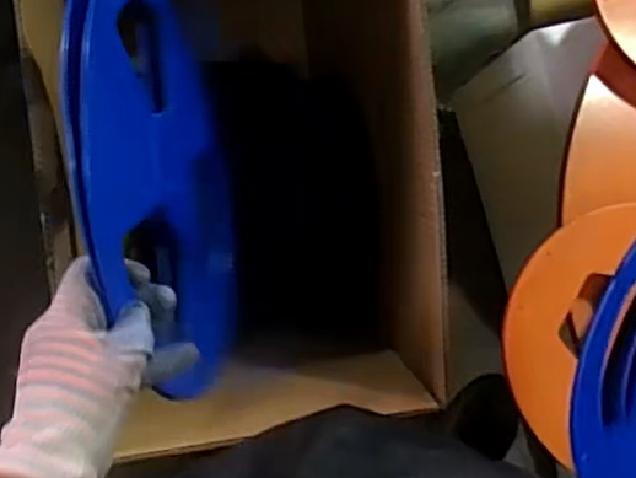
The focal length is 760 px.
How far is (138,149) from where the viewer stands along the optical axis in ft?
1.631

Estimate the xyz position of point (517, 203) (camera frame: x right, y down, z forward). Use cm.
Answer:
(26.9, -5.3, 110.8)

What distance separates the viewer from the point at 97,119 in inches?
16.86

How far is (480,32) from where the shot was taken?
4.542 feet

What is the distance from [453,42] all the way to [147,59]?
90.7cm

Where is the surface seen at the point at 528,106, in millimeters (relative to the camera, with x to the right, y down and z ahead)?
(254, -167, 983)

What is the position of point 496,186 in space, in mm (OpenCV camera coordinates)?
(253, -80, 1158)

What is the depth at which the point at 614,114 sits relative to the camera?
82.2 centimetres

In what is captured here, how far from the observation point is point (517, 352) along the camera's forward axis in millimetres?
767

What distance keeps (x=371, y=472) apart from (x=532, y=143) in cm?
62.1

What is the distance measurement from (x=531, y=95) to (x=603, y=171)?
180mm

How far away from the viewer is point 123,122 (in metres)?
0.474

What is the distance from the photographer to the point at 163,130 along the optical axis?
55.5cm

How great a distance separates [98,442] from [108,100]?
0.201m

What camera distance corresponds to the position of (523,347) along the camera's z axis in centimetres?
76.7

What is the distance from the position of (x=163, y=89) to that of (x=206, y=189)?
9.7 cm

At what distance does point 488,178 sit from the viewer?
1179 mm
